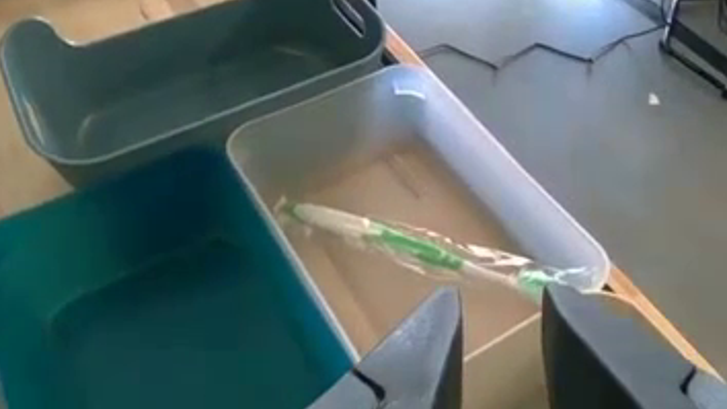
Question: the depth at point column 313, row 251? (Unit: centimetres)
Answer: 39.5 centimetres.

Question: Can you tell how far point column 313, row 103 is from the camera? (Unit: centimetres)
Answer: 38.4 centimetres.

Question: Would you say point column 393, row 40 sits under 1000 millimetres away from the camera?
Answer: Yes.

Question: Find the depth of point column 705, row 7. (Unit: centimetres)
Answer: 191.4 centimetres.

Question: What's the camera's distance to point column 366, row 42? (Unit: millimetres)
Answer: 426 millimetres.

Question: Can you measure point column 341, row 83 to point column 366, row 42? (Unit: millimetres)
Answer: 55 millimetres.

